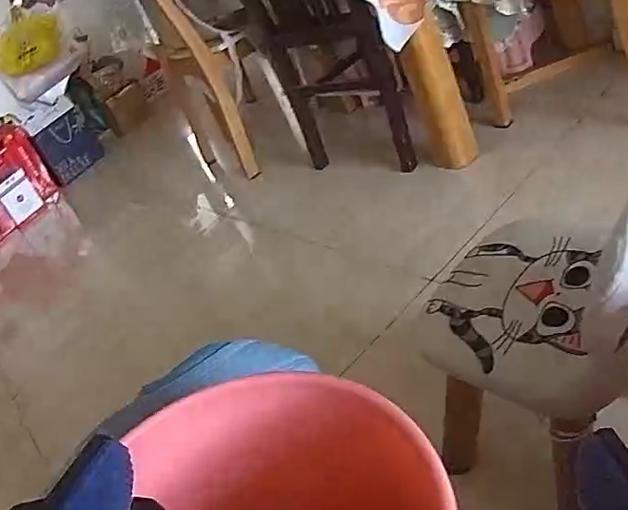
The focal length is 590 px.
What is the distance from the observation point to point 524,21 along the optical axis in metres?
1.58

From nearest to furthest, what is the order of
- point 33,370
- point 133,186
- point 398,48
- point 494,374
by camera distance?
point 494,374 < point 398,48 < point 33,370 < point 133,186

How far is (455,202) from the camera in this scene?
1.28 m

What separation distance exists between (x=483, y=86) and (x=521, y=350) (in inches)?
45.99

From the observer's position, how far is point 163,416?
0.985 ft

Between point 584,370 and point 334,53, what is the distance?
1404mm

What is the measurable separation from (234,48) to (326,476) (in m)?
1.54

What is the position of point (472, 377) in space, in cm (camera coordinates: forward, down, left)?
(55.2, 12.0, -15.5)

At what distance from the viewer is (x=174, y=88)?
201.1 centimetres

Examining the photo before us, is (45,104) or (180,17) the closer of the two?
(180,17)

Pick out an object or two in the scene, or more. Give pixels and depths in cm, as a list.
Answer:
- small cat-print chair (537, 307): 57.7 cm

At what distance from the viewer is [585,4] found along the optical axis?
1547 mm

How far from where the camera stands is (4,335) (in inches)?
70.41

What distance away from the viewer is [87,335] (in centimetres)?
155.1

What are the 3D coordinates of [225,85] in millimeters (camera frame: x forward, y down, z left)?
(1685, -505, 269)

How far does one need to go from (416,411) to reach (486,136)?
84.3cm

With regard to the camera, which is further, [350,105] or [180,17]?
[350,105]

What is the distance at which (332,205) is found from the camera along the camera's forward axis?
1.49 m
